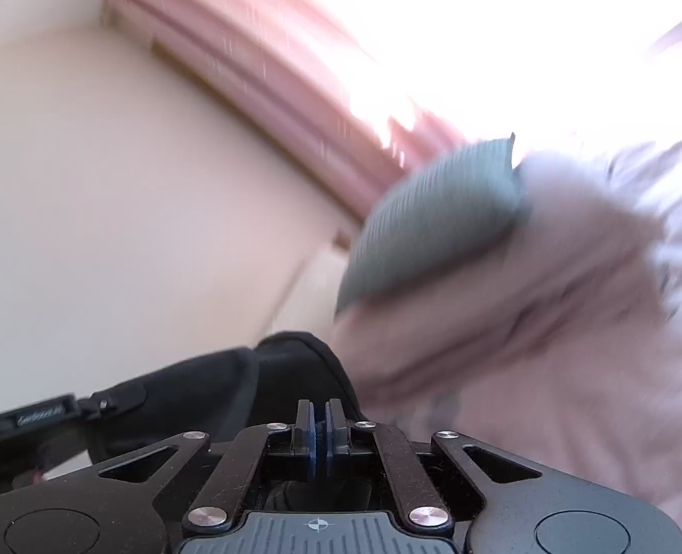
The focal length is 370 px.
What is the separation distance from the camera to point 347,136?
65.02 inches

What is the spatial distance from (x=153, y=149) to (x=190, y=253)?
1.549 ft

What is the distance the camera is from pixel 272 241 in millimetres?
1476

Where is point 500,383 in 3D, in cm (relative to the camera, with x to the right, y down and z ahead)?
(24.2, 15.4, 50.9)

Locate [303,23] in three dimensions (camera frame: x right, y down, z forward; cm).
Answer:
(-13.9, -113.4, 138.1)

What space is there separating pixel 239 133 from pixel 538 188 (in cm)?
149.4

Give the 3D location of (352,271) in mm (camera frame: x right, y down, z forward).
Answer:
(21, -11, 693)

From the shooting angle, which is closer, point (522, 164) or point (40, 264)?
point (522, 164)

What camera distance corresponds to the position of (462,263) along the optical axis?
591mm

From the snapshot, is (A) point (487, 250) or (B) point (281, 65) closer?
(A) point (487, 250)

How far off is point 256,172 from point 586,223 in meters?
1.43

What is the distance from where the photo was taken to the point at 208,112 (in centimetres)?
157.5

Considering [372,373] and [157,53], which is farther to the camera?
[157,53]

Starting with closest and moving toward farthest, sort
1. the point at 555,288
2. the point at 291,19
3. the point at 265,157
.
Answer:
the point at 555,288, the point at 291,19, the point at 265,157

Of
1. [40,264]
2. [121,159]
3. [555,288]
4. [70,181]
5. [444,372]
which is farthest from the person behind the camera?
[121,159]

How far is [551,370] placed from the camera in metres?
0.45

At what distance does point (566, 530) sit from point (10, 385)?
0.96 metres

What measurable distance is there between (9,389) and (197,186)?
100.4 centimetres

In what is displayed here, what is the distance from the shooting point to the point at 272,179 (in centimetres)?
166.6

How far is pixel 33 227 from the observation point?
782 mm

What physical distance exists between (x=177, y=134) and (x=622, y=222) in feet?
5.04

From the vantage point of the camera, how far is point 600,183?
1.404ft

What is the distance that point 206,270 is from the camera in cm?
119.6
